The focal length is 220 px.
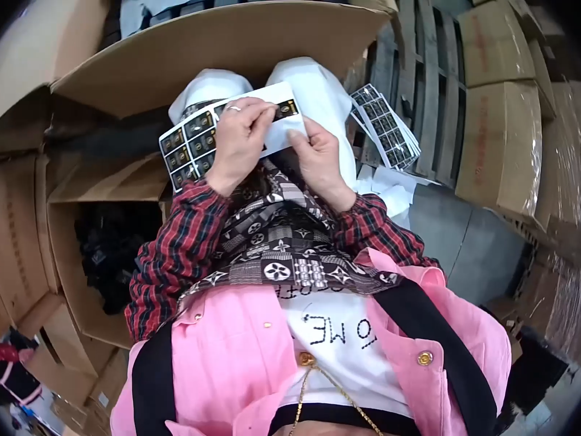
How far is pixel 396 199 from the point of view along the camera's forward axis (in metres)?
0.811

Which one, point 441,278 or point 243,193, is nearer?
point 441,278

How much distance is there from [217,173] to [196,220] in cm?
6.0

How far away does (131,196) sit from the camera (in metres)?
0.500

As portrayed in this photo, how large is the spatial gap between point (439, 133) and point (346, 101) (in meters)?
0.612

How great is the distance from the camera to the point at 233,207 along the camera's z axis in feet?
1.127

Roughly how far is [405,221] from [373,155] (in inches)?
13.63

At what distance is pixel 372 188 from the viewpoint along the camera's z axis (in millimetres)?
799

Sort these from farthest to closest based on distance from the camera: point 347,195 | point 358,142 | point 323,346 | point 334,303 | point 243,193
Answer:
point 358,142 > point 243,193 > point 347,195 > point 334,303 > point 323,346

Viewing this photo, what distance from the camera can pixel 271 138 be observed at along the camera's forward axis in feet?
0.945

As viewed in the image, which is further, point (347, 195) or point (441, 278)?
point (347, 195)

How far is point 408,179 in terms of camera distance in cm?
81.6

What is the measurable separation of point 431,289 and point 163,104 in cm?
56.1

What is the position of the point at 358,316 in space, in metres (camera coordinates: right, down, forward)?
(0.059, 0.084, 0.173)

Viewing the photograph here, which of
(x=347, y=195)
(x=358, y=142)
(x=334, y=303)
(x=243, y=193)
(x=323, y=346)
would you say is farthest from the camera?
(x=358, y=142)

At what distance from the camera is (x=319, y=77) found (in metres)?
0.297

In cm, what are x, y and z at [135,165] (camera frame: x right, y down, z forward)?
(-46.5, -16.5, 54.5)

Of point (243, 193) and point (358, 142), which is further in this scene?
point (358, 142)

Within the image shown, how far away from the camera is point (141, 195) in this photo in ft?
1.676

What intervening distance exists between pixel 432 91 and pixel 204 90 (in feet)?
2.757

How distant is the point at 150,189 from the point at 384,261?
1.918 feet

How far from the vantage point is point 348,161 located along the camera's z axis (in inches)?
14.57

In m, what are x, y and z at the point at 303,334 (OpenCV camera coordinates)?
(0.010, 0.089, 0.155)
